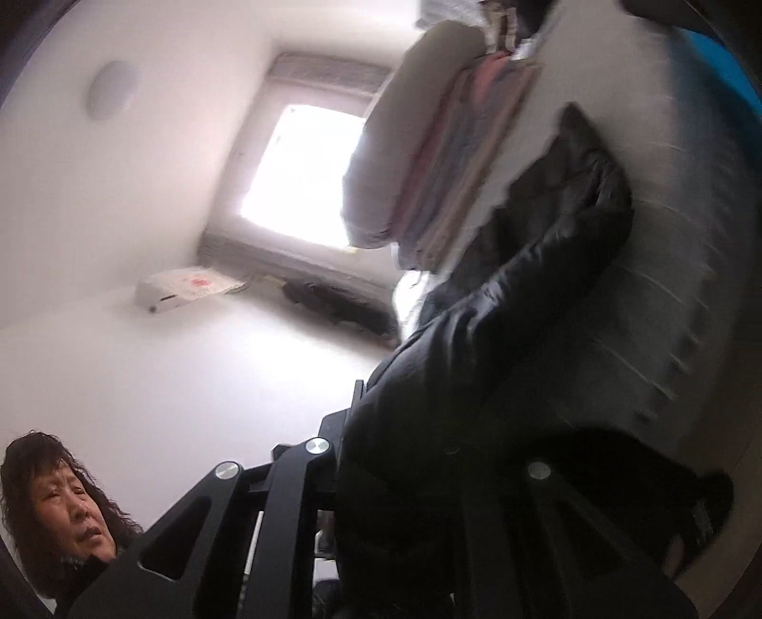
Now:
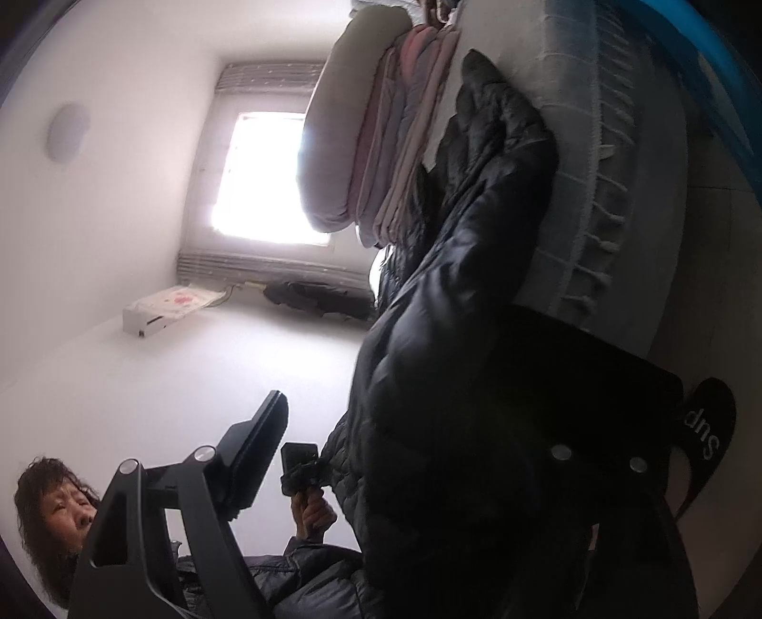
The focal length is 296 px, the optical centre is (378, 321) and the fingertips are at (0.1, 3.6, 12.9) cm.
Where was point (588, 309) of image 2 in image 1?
[650, 421]
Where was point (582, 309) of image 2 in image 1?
[645, 421]
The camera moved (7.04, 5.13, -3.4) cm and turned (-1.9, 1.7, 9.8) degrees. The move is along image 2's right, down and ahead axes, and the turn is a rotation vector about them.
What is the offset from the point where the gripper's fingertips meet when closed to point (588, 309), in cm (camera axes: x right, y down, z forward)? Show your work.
In image 1: (650, 421)
Lens distortion: too large to triangulate
Estimated depth ≈ 19.6 cm
Right of the camera ≈ 17.1 cm
Down from the camera ≈ -1.0 cm
From the fingertips = (right, down, depth) - fingertips = (17.1, -1.0, 19.6) - (0.1, 3.6, 12.9) = (17.0, -4.6, 6.7) cm
Between the fingers? no
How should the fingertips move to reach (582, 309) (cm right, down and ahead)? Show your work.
In image 1: (645, 421)
Lens distortion: too large to triangulate
Estimated depth ≈ 19.8 cm
Right of the camera ≈ 16.6 cm
Down from the camera ≈ -1.0 cm
From the fingertips = (right, down, depth) - fingertips = (16.6, -1.0, 19.8) - (0.1, 3.6, 12.9) = (16.5, -4.6, 6.9) cm
Between the fingers? no
